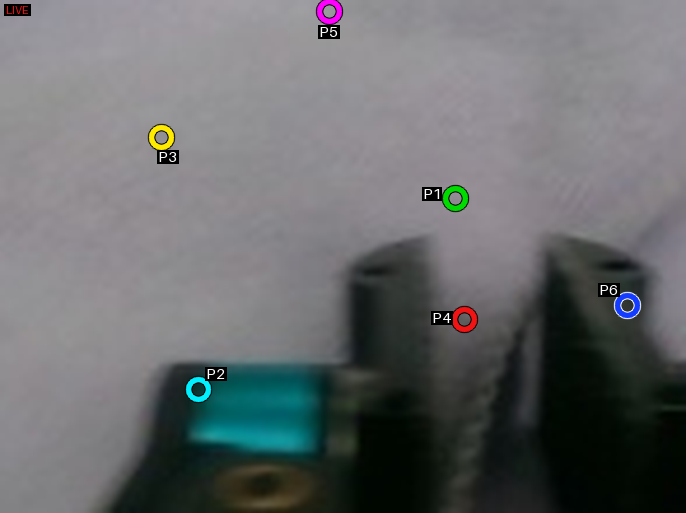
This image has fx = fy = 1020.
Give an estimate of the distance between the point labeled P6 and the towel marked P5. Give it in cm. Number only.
10.4
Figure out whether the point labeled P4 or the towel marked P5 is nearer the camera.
point labeled P4
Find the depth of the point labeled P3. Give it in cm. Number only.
16.7
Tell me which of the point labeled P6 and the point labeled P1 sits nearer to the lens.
point labeled P6
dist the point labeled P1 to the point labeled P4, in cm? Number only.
2.8
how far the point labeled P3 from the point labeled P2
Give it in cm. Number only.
9.2
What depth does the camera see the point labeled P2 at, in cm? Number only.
8.2
